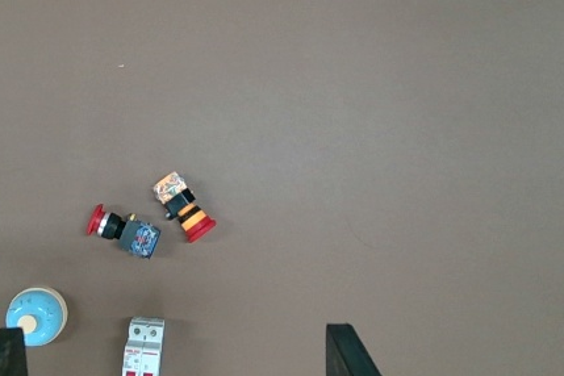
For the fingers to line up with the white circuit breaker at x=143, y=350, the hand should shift 5.3 centimetres to the left.
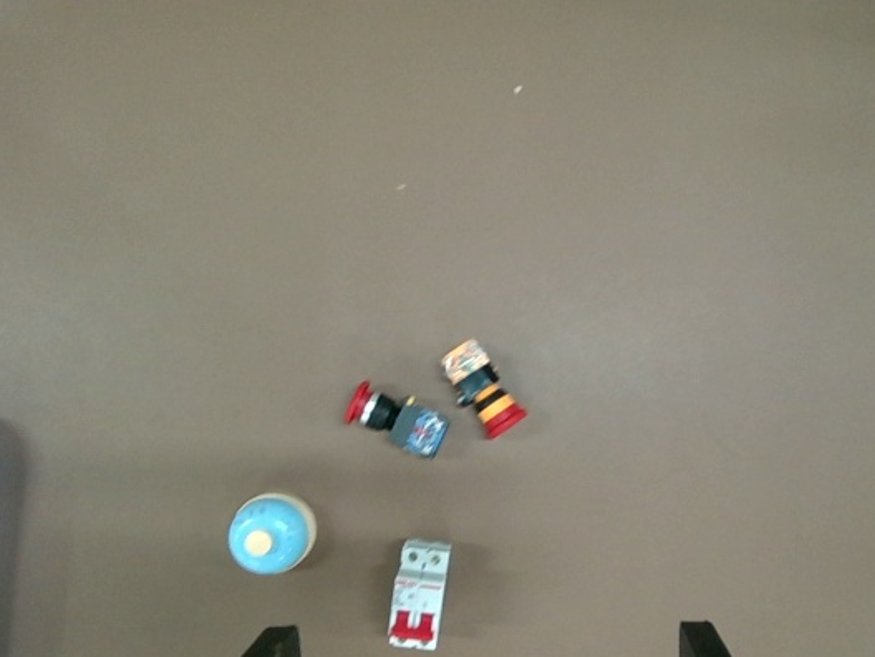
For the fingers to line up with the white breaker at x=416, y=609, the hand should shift 7.1 centimetres to the left.
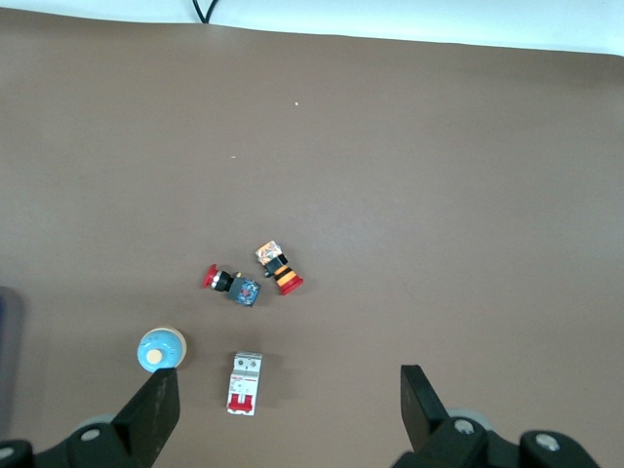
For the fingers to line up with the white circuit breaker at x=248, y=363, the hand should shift 7.7 centimetres to the left.
